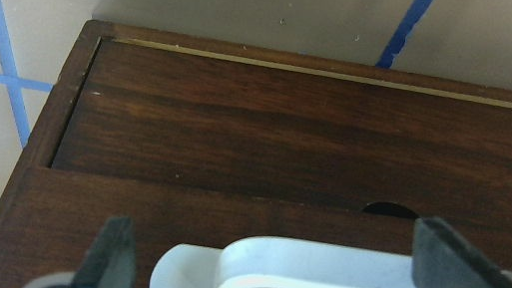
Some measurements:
the handle @ x=276, y=266 camera distance ... 145 millimeters
fingertip line-up move for the handle @ x=276, y=266 ... 1 millimeter right, 9 millimeters down
